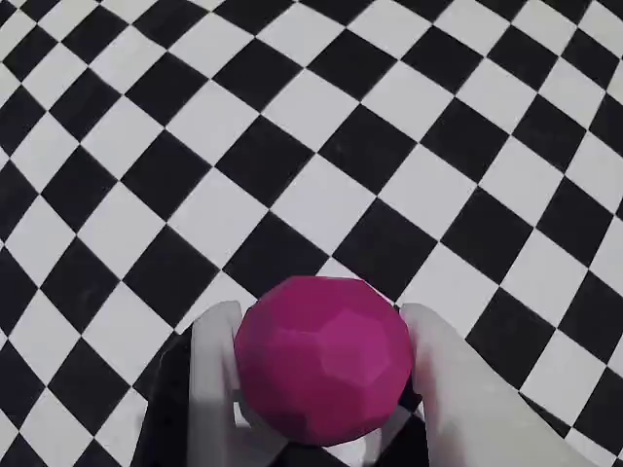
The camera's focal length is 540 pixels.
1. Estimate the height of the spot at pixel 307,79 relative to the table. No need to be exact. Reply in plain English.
It's 0mm up.
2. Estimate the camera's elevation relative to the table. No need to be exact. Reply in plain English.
The camera is at 131mm.
